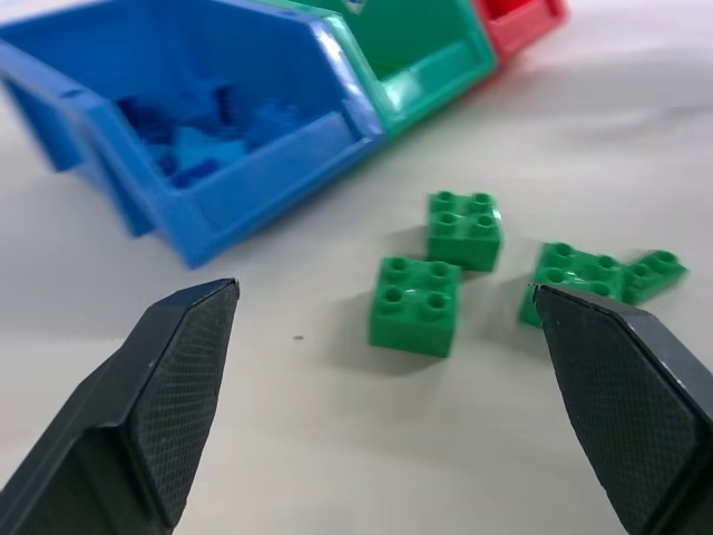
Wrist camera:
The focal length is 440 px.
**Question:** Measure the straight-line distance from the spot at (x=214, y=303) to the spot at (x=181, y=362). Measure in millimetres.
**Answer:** Somewhere around 19 millimetres.

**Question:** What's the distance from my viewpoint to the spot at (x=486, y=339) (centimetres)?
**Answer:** 17.1 centimetres from the camera.

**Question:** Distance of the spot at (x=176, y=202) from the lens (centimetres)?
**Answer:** About 16.7 centimetres from the camera.

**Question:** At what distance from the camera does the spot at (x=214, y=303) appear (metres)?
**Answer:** 0.087 metres or so.

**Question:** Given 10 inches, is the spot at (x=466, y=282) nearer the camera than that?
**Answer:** yes

